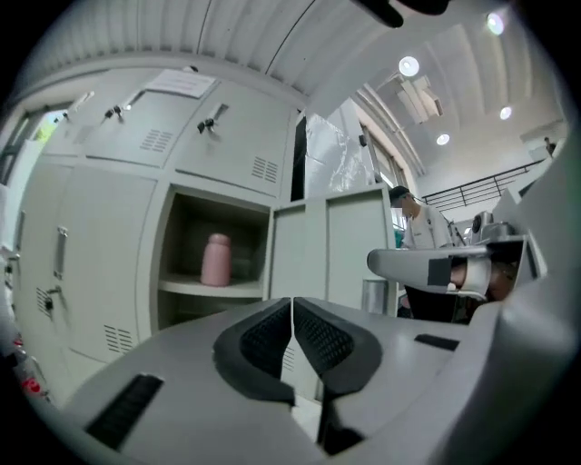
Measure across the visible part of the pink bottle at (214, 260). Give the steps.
True span: about 7.5 cm
Opposite edges: (202, 260), (231, 260)
Span in pixels = 231 - 202 = 29 px
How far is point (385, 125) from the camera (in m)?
2.919
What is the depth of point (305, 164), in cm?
45.8
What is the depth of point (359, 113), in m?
2.571
